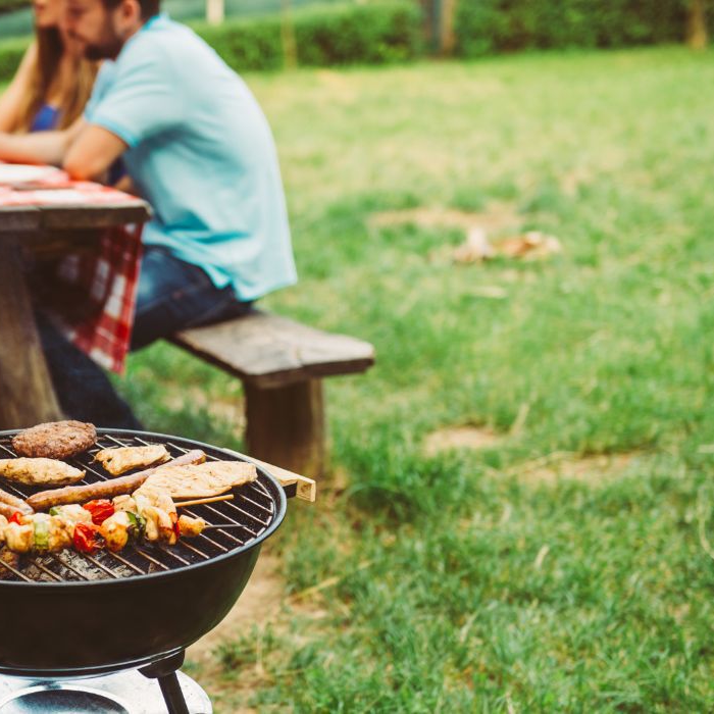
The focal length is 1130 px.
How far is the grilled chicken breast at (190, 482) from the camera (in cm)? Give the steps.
Edges: (137, 489), (257, 475)
Actual span ≈ 22.6 cm
Span in the image = √((257 - 137)² + (489 - 475)²) = 121 px
Depth = focal length · actual span / span in the image = 1130 · 22.6 / 121 = 211.1 cm
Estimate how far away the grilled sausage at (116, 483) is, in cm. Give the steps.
Edges: (30, 506), (205, 458)
Actual span ≈ 33.5 cm
Span in the image = √((205 - 30)² + (506 - 458)²) = 181 px
Depth = focal length · actual span / span in the image = 1130 · 33.5 / 181 = 209.1 cm
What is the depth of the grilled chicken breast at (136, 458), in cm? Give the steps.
Edges: (95, 461), (171, 456)
Actual span ≈ 15.0 cm
Span in the image = √((171 - 95)² + (461 - 456)²) = 76 px
Depth = focal length · actual span / span in the image = 1130 · 15.0 / 76 = 223.0 cm
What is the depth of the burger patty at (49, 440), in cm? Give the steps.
Edges: (12, 447), (97, 435)
Actual span ≈ 17.1 cm
Span in the image = √((97 - 12)² + (447 - 435)²) = 86 px
Depth = focal length · actual span / span in the image = 1130 · 17.1 / 86 = 224.7 cm
